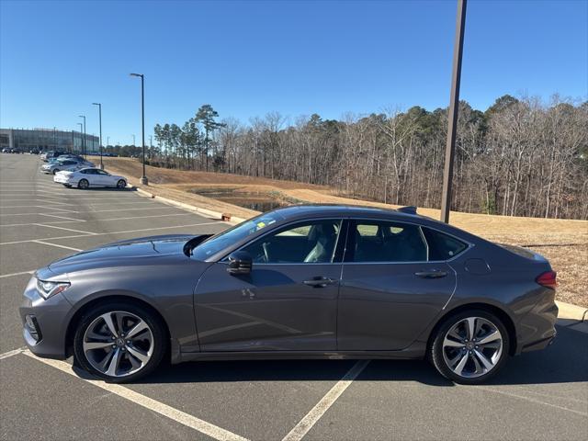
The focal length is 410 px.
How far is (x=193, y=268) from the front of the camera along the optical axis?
339 centimetres

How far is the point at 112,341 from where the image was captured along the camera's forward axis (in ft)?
11.1

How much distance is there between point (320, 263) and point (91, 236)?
8.98 metres

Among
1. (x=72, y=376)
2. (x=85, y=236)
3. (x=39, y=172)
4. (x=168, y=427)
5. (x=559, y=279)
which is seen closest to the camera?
(x=168, y=427)

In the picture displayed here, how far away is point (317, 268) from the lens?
3443mm

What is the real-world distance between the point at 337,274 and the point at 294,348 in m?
0.72

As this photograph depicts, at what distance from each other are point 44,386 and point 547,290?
14.4ft

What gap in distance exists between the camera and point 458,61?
7.72m

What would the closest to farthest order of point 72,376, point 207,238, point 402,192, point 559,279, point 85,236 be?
point 72,376 → point 207,238 → point 559,279 → point 85,236 → point 402,192

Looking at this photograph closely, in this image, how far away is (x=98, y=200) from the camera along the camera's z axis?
20.9m

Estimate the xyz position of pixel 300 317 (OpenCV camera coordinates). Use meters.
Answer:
(0.06, 0.80, 3.38)

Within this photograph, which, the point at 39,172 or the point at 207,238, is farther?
the point at 39,172

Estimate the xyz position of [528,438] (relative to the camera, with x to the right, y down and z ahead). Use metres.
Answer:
(1.63, 1.52, 2.85)

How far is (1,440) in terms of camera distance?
8.64 feet

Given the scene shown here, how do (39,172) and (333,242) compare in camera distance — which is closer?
(333,242)

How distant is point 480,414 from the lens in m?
3.13

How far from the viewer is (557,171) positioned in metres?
44.6

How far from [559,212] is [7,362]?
5228 cm

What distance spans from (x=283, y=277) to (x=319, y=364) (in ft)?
3.62

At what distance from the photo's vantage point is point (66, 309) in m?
3.29

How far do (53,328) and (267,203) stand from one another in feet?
140

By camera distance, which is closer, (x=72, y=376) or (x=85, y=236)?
(x=72, y=376)

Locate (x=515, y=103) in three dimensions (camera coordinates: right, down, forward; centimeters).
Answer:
(2779, -1467, 5122)
